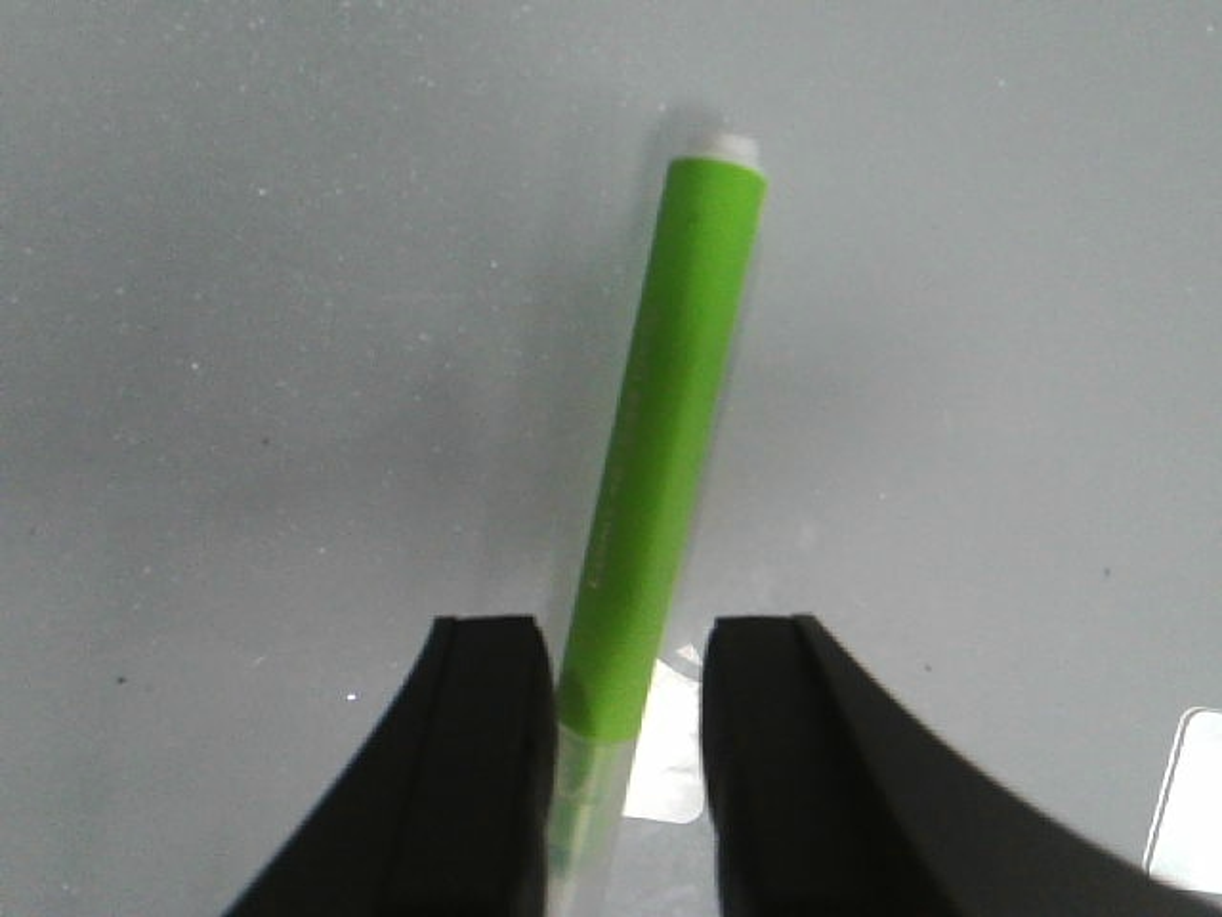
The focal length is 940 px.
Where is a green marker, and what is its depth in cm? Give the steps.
Location: (715, 186)
Endpoints: (594, 740), (726, 135)
Size in pixels = sqrt((726 - 594)**2 + (740 - 135)**2) = 619 px
Real size ~ 10.2 cm
Depth = focal length * real size / size in pixels = 940 * 10.2 / 619 = 15.5 cm
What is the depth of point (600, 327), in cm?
15.8
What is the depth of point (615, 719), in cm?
15.3
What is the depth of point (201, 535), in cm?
15.3
